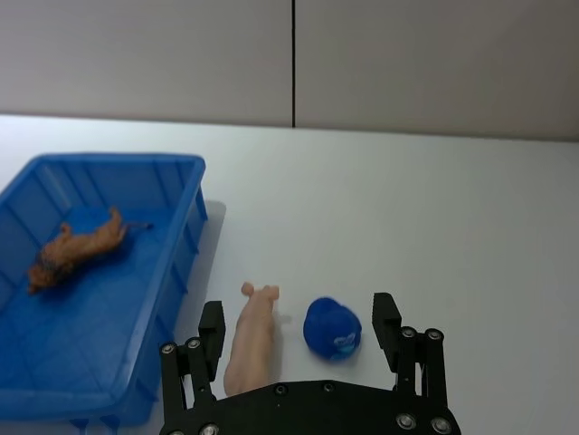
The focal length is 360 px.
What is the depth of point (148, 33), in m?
0.451
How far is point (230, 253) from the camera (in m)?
0.361
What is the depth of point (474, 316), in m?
0.309
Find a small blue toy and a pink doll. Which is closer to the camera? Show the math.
Small blue toy: at (332, 328), depth: about 26.7 cm
Pink doll: at (248, 367), depth: about 24.2 cm
Comparison: 24.2 < 26.7
Closer: pink doll
